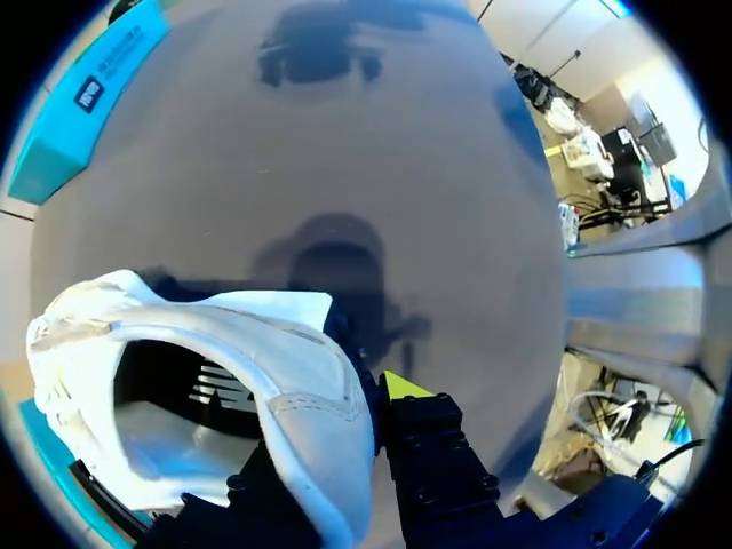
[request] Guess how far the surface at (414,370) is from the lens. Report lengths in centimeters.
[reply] 18.4
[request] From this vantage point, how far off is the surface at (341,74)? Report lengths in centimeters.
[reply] 18.3
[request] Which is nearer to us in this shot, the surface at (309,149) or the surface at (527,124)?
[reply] surface at (309,149)
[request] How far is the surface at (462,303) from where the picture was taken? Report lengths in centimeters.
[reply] 19.1
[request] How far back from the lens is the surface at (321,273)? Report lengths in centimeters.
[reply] 17.7
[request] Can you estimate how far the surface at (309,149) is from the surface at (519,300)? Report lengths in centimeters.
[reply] 23.6
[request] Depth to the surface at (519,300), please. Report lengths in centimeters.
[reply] 19.9
